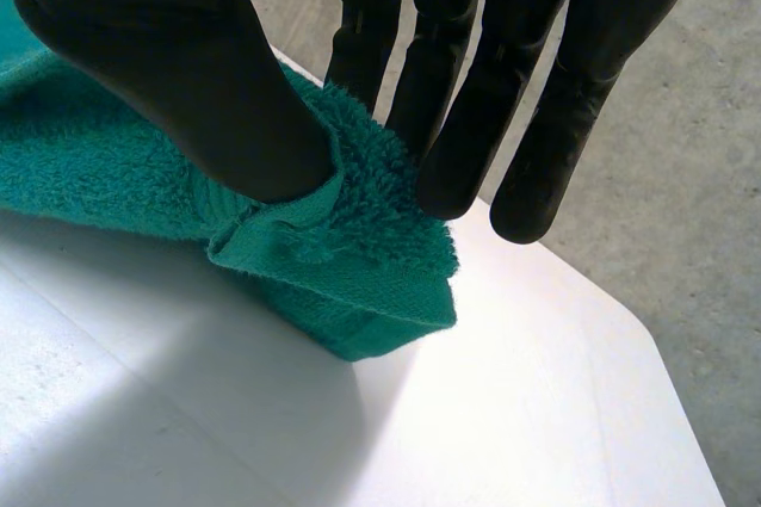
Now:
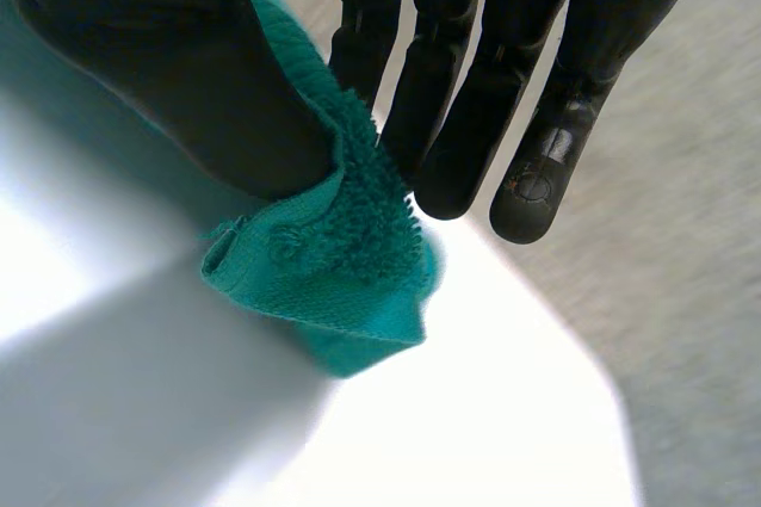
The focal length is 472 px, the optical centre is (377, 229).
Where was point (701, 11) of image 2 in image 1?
out of view
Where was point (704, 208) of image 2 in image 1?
[758, 80]
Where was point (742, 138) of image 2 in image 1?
out of view
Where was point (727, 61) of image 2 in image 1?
out of view
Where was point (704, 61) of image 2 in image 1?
out of view
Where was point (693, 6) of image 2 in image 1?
out of view
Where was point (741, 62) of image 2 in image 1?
out of view
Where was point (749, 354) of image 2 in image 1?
out of view
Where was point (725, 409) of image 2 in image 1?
out of view
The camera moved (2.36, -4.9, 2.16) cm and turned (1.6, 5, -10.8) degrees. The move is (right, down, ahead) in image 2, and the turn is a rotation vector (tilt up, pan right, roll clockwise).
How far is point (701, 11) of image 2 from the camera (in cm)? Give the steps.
Same point in image 1: out of view, so can't triangulate
Depth ≈ 51.0 cm
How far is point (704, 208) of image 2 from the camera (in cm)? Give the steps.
Same point in image 1: (758, 80)
Lens distortion: small
Without the rotation = (758, 80) rotated by (-1.6, -5, 10.8) degrees = (710, 168)
Parallax in y = 168 − 208 = -40 px
Pixels from centre = 168 − 229 = -61 px
Depth = (focal length × move down − pixels from centre × move ahead) / parallax = (472 × (-4.9) − (-61) × 2.16) / (-40) = (-2312.8 − (-131.76)) / (-40) = -2181.04 / (-40) = 54.5 cm
